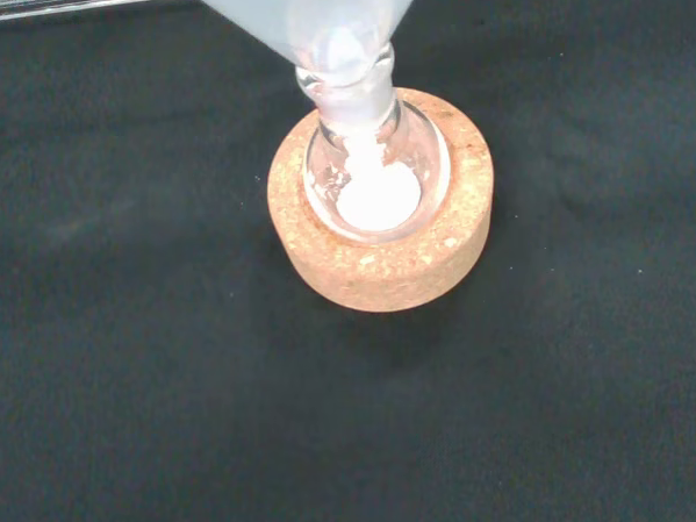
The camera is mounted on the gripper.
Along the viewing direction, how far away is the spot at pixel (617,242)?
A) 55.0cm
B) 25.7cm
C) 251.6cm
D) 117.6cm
B

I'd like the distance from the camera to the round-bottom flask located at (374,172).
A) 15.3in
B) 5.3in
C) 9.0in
C

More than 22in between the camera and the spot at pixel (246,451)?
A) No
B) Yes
A

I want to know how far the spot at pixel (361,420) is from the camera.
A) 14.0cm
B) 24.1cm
B

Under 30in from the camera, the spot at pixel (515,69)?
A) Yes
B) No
A

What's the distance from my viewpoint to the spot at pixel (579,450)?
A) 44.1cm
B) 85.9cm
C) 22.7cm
C

